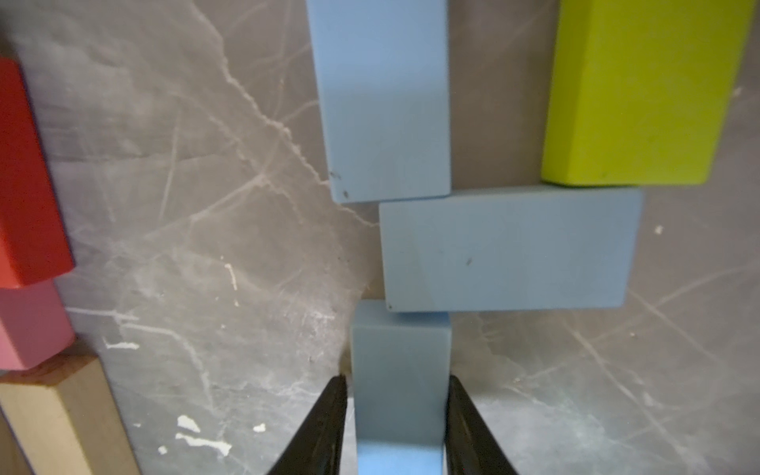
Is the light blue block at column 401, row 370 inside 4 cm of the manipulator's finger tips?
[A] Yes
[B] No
[A] Yes
